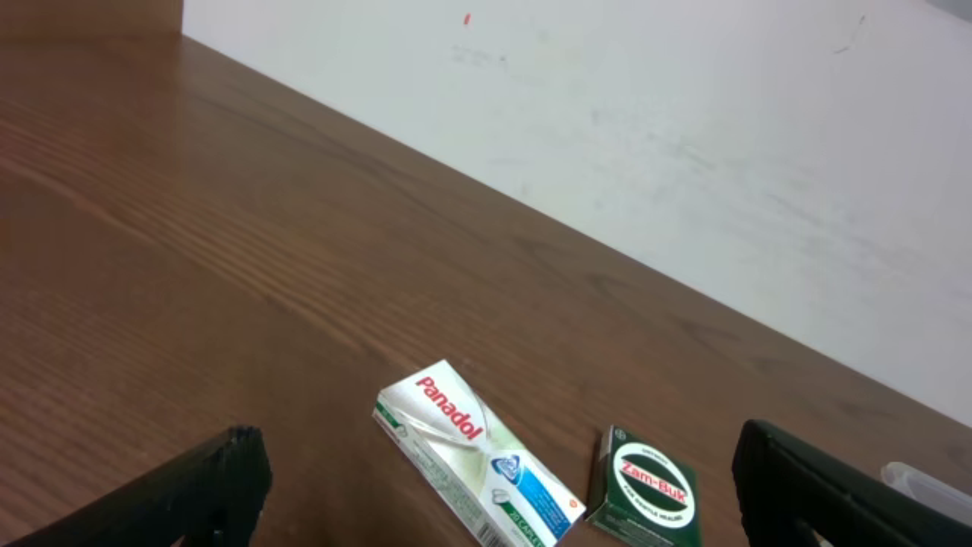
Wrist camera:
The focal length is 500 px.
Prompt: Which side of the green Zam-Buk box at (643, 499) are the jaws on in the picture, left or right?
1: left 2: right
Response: 1

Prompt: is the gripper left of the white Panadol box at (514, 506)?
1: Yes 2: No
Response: 1

